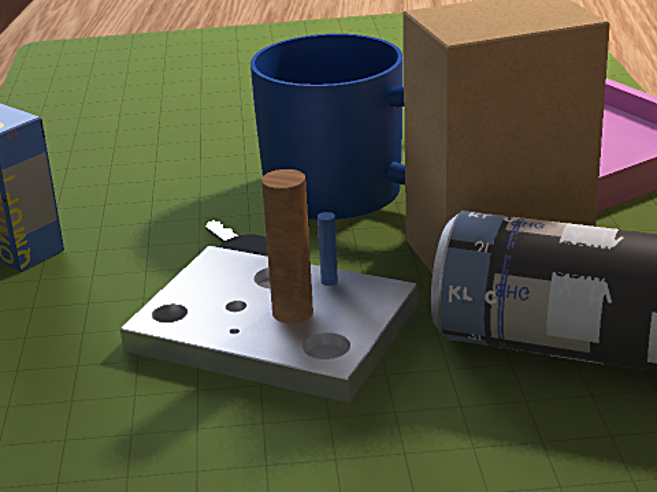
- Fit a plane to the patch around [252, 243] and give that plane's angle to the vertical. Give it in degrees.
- 90 degrees
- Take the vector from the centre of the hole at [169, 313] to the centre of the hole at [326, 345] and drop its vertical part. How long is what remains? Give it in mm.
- 73 mm
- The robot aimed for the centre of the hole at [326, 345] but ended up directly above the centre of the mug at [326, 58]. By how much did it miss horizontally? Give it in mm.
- 167 mm
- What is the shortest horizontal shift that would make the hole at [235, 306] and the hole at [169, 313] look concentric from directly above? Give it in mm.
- 28 mm
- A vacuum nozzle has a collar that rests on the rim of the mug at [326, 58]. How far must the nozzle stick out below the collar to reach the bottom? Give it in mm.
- 67 mm
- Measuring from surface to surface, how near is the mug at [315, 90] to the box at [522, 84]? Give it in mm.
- 11 mm
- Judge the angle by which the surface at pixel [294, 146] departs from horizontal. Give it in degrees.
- 88 degrees
